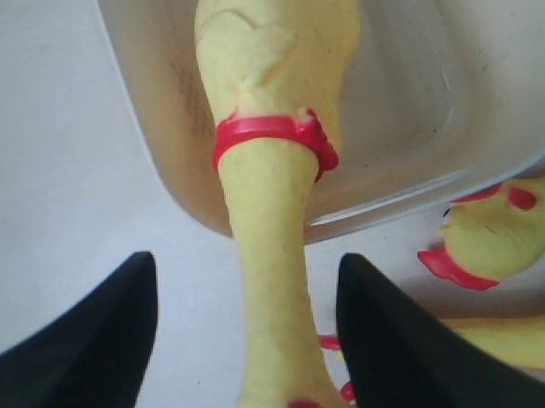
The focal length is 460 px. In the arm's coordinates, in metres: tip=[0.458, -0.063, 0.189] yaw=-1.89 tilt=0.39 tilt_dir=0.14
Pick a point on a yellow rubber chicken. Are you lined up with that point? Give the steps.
Yellow rubber chicken: pixel (277, 23)
Going straight down, the gripper lands at: (262, 265)
Offset right in the image ≈ 0.001 m
Offset up in the image ≈ 0.083 m
Image right, in the arm's axes = (cos(yaw), sin(yaw)) = (cos(-1.89), sin(-1.89)) = (-0.314, -0.949)
Image up, in the arm's axes = (-sin(yaw), cos(yaw)) = (0.949, -0.314)
Move = offset right × image right + offset up × image up = 0.001 × (-0.314, -0.949) + 0.083 × (0.949, -0.314) = (0.078, -0.027) m
Goal = tip + move = (0.458, -0.063) + (0.078, -0.027) = (0.536, -0.090) m
Distance to move = √(0.078² + (-0.027)²) = 0.083 m
Lined up (within 0.02 m)? 0.083 ≥ 0.02, so no
